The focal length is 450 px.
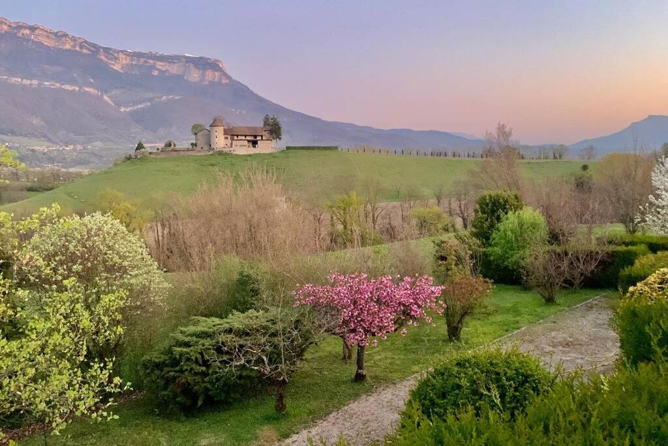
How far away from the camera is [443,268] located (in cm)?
1678

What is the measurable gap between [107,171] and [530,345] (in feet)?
226

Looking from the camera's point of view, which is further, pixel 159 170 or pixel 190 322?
pixel 159 170

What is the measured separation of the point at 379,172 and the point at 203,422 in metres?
64.7

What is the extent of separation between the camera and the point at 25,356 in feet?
19.7

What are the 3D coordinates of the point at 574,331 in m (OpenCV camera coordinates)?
(6.38, 2.87, 11.89)

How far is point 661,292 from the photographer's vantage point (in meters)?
8.37

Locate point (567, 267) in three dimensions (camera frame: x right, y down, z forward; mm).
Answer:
(8319, 1578, 15945)

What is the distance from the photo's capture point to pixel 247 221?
17.9 meters

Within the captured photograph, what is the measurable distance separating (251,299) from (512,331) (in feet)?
24.2

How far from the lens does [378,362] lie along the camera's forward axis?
1161 centimetres

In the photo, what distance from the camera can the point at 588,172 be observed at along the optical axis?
5191cm

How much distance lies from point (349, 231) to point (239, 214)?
7.43 m

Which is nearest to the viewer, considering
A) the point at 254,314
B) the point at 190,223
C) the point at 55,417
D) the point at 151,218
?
the point at 55,417

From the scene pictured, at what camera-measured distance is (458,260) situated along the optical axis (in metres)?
17.5

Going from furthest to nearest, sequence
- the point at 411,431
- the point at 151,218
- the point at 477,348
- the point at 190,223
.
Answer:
the point at 151,218
the point at 190,223
the point at 477,348
the point at 411,431

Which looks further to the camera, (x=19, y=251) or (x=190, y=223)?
(x=190, y=223)

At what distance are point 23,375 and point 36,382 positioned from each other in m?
1.45

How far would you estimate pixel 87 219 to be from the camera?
1120 cm

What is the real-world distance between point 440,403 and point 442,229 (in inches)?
1194

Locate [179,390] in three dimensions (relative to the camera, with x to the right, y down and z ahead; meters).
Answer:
(-3.19, 3.45, 9.27)

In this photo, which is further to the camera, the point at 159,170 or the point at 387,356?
the point at 159,170

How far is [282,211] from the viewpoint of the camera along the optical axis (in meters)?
17.8
